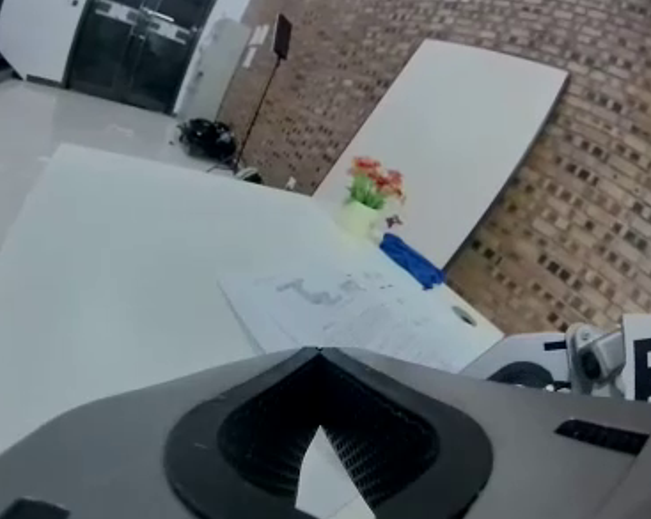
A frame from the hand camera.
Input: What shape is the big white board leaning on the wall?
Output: It is a flat rectangle.
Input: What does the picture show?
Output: A gripper's view of a white table with a pot of flowers, a blue item and a printed sheet, with a white board against a brick wall behind.
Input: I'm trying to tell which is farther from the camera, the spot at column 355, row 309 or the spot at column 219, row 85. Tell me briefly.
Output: The spot at column 219, row 85.
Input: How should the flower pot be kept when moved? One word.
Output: Upright
